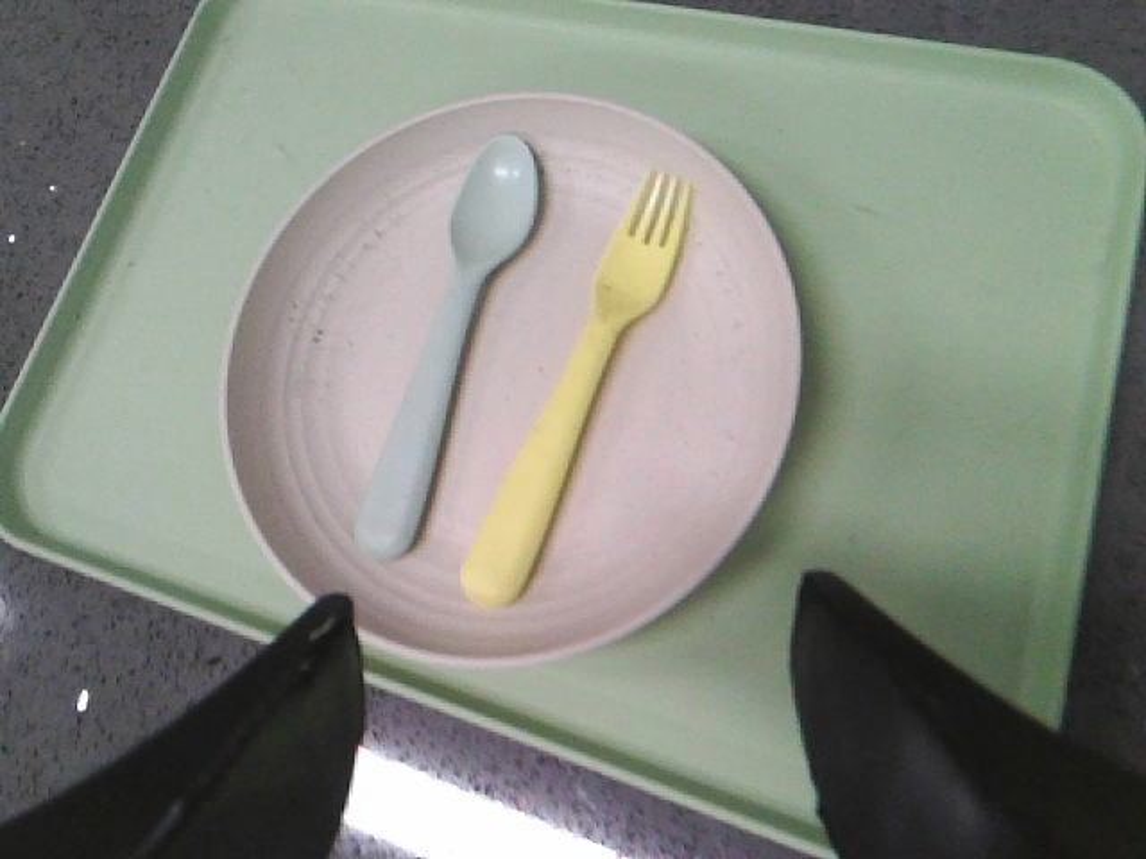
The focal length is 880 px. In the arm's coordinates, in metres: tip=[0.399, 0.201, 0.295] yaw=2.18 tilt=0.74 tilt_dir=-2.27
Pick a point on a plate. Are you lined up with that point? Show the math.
Plate: pixel (686, 439)
Where the gripper would land if lowered vertically: (718, 694)
Gap right in the picture ≈ -0.003 m
Gap up in the picture ≈ 0.083 m
Picture right, in the arm's axes = (cos(yaw), sin(yaw)) = (cos(2.18), sin(2.18)) = (-0.572, 0.820)
Picture up, in the arm's axes = (-sin(yaw), cos(yaw)) = (-0.820, -0.572)
Move = gap right × picture right + gap up × picture up = -0.003 × (-0.572, 0.820) + 0.083 × (-0.820, -0.572) = (-0.066, -0.050) m
Goal = tip + move = (0.399, 0.201) + (-0.066, -0.050) = (0.333, 0.151) m
Distance to move = √((-0.066)² + (-0.050)²) = 0.083 m
Lined up (within 0.02 m)? 0.083 ≥ 0.02, so no
